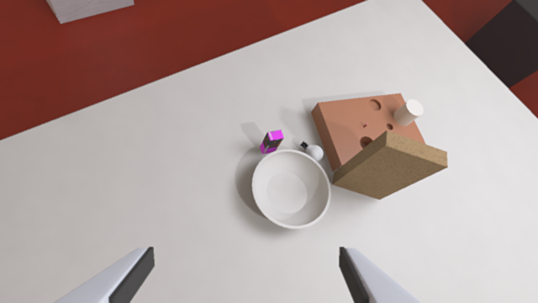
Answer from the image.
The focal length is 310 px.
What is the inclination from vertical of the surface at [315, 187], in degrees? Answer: 51
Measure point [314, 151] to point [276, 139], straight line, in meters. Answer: 0.077
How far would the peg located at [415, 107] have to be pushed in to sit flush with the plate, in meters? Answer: 0.037
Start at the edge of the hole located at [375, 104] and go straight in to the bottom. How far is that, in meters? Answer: 0.007
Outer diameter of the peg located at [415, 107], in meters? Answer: 0.033
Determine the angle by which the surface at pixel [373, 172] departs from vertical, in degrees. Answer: 0
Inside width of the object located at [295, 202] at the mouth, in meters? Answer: 0.114
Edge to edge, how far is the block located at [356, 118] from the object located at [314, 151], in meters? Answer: 0.014
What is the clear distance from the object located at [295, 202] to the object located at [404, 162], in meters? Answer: 0.021
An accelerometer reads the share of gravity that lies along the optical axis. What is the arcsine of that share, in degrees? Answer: 62
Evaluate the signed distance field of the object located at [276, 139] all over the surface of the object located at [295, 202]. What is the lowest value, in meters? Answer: 0.010
